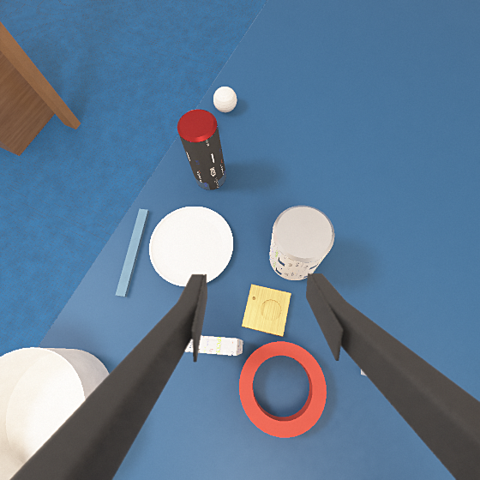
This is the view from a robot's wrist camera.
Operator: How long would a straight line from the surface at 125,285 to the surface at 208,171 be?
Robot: 21.4 centimetres
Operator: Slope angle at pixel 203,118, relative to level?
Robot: 0 degrees
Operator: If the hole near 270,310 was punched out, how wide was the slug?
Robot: 3.0 centimetres
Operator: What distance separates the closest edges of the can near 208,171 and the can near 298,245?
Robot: 13.3 centimetres
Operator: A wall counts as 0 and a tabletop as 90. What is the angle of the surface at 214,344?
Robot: 90 degrees
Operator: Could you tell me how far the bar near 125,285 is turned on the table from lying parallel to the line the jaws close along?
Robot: 81 degrees
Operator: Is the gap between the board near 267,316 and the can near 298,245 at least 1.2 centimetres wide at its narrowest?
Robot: yes
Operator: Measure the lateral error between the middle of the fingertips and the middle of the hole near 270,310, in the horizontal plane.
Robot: 3.2 centimetres
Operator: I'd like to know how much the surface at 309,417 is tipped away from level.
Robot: 0 degrees
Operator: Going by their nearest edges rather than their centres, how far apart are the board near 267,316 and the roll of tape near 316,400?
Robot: 0.7 centimetres
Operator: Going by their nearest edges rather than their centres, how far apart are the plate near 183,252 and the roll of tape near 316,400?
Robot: 11.7 centimetres
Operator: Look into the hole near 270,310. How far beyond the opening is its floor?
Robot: 0.5 centimetres
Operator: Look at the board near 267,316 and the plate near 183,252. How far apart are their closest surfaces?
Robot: 4.7 centimetres
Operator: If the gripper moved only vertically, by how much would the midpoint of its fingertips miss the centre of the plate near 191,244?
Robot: 16.1 centimetres
